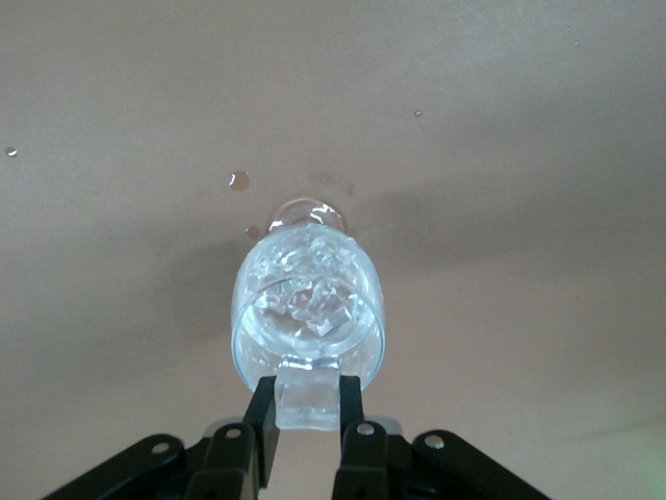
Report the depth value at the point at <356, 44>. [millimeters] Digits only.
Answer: 315
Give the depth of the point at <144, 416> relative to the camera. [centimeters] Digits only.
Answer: 39.2
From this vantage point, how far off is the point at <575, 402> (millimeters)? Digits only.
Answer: 422
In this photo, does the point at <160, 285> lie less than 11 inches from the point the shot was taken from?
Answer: no
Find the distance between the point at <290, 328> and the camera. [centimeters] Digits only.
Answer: 18.9
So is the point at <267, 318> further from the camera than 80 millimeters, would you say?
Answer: yes
